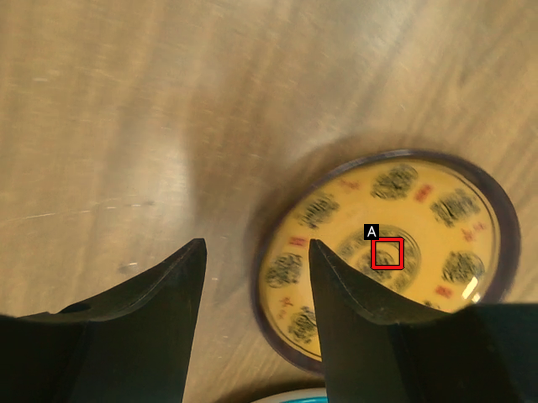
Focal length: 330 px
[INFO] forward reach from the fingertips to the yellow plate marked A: 2 centimetres
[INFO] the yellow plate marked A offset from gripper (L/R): 7 centimetres to the right
